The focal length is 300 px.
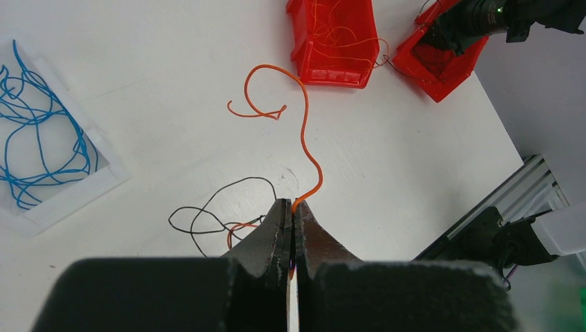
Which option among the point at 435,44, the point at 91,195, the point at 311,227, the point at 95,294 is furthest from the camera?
the point at 435,44

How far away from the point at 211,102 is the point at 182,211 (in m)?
0.163

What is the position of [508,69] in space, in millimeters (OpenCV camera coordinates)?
(454, -212, 635)

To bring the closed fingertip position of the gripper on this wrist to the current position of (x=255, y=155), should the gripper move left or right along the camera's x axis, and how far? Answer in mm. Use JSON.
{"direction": "left", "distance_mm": 61}

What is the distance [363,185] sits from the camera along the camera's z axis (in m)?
0.502

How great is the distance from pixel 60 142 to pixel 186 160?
0.490 feet

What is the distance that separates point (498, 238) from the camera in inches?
18.80

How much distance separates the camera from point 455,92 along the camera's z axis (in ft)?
2.003

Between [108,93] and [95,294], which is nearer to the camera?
[95,294]

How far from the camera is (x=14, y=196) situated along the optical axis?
0.344m

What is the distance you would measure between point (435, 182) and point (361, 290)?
1.906ft

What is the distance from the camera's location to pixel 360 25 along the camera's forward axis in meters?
0.485

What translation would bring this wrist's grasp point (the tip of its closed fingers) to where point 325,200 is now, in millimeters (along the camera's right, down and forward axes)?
(45, 32, 326)

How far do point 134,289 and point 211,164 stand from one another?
16.14 inches

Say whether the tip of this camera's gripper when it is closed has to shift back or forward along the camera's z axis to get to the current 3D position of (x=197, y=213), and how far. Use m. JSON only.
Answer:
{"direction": "forward", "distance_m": 0.261}

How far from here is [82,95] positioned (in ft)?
1.272

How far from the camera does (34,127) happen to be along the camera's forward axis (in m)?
0.361

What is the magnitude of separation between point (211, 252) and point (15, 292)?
8.41 inches

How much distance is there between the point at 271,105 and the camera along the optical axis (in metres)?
0.473

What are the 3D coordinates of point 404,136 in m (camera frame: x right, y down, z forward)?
(0.196, -0.058, 0.548)

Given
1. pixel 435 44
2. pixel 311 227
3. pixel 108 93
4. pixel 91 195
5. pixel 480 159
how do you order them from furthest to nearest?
1. pixel 480 159
2. pixel 435 44
3. pixel 108 93
4. pixel 91 195
5. pixel 311 227

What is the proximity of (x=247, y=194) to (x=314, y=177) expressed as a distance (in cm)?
10.9

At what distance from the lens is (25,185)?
0.348m

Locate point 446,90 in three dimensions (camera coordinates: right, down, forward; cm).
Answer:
(27.1, -14.1, 54.0)

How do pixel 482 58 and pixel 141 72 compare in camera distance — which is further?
pixel 482 58

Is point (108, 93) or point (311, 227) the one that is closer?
point (311, 227)

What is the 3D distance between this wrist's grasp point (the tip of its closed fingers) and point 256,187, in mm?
299
